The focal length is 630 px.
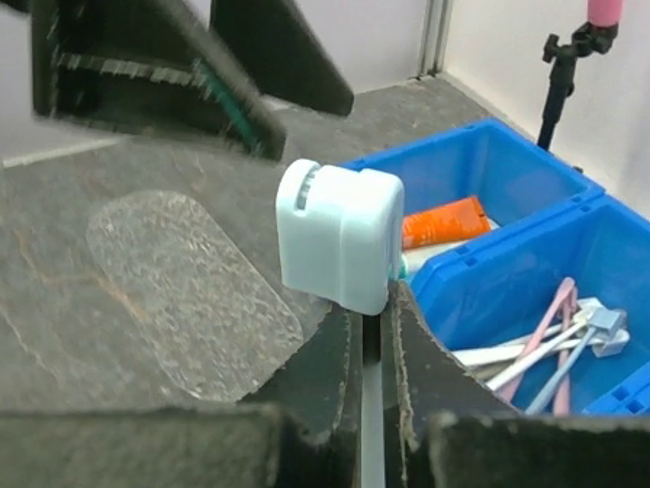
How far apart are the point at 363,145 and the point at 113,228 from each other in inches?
12.39

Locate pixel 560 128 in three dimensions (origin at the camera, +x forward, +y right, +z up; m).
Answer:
(0.806, 0.315, 0.154)

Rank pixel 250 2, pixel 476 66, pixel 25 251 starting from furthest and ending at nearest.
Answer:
pixel 476 66 → pixel 25 251 → pixel 250 2

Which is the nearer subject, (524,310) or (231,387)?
(231,387)

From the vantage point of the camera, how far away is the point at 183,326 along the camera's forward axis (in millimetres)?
561

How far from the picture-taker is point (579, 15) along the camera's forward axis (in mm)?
729

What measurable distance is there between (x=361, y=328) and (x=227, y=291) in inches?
19.32

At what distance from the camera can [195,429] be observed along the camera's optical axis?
1.36 inches

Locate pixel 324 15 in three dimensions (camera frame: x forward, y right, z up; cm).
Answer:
(88.2, 0.1, 32.4)

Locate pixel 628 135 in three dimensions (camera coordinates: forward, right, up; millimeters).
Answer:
(712, 363, 129)

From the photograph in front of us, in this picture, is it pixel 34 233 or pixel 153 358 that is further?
pixel 34 233

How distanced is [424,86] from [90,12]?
761 mm

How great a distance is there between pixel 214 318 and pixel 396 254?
465 mm

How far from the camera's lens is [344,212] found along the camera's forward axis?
0.109 metres

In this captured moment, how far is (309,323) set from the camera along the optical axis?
0.566 meters

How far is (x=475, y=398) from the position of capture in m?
0.078

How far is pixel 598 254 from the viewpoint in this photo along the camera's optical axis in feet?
1.827

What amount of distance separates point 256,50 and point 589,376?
400 millimetres

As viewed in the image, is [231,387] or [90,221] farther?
[90,221]

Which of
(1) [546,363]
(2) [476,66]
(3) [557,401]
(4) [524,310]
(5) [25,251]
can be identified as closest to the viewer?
(3) [557,401]

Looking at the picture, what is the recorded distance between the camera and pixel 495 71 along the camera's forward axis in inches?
35.04

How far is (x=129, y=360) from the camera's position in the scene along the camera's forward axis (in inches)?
20.95

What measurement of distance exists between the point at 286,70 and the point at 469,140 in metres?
0.364
